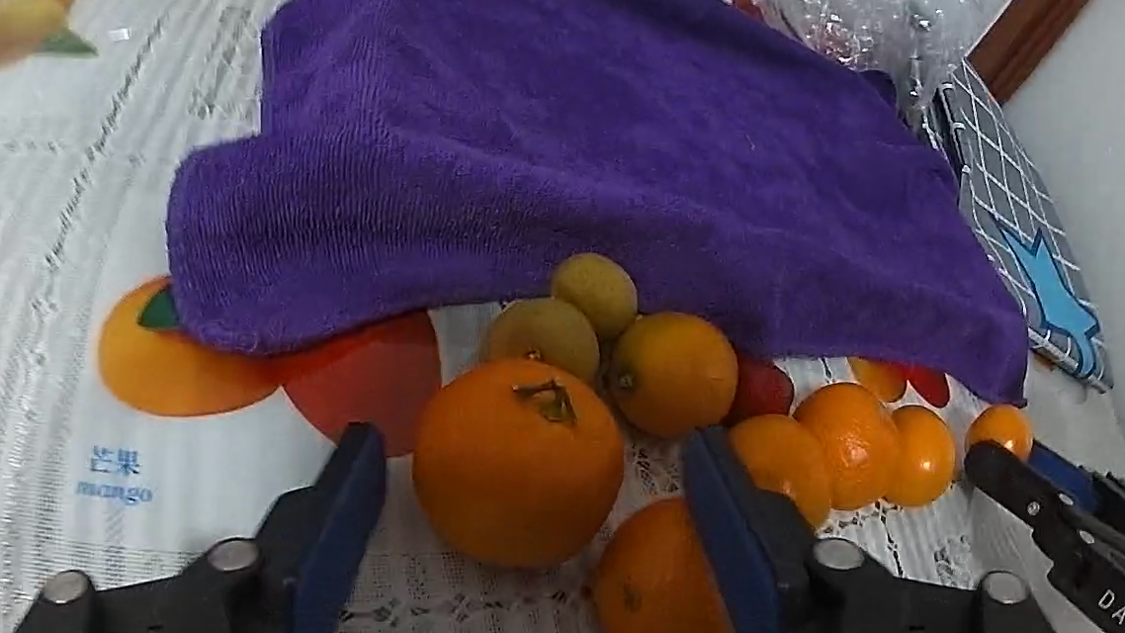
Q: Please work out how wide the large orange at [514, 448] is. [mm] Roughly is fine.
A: 40 mm
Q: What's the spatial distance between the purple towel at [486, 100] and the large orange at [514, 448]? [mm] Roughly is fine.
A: approx 132 mm
